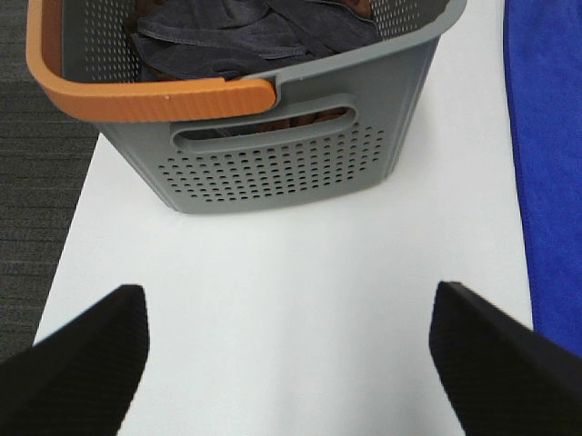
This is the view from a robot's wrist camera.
camera to the spot at (81, 144) distance pls
Round it.
About 139cm.

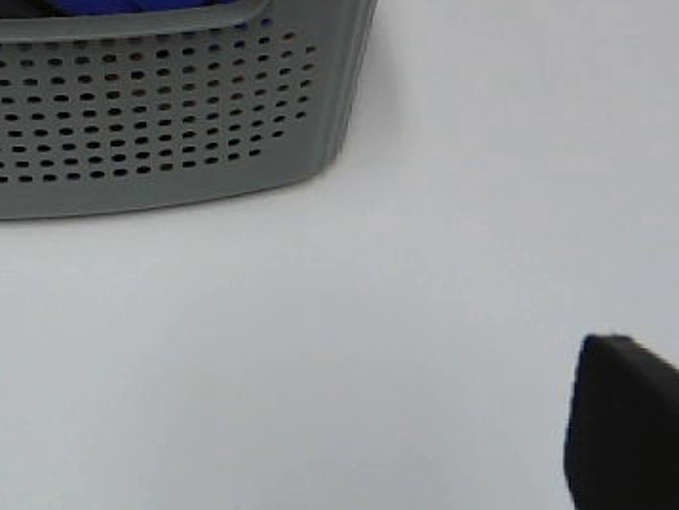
camera to the spot at (37, 493) distance pls
Round it.
About 37cm.

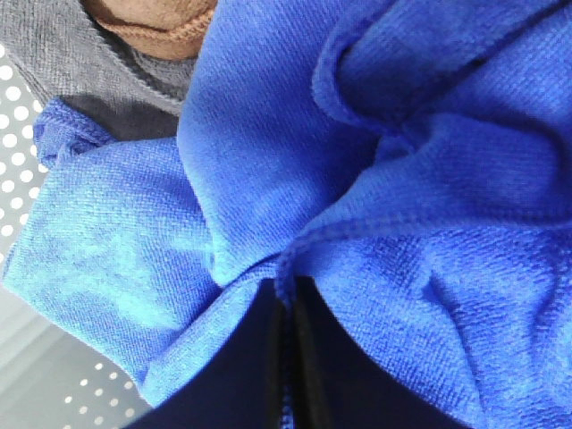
camera to the spot at (175, 387) distance pls
Round it.
About 18cm.

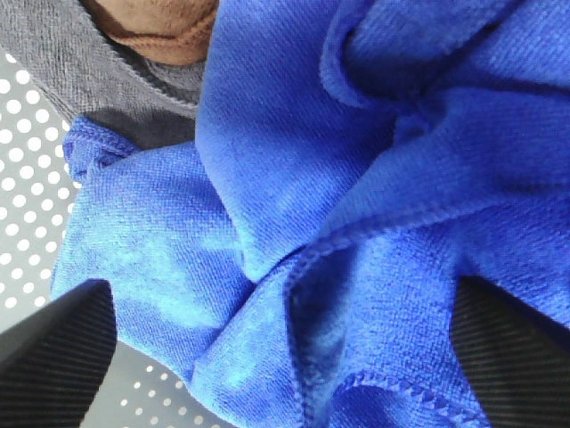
camera to the spot at (394, 164) distance pls
Round it.
About 11cm.

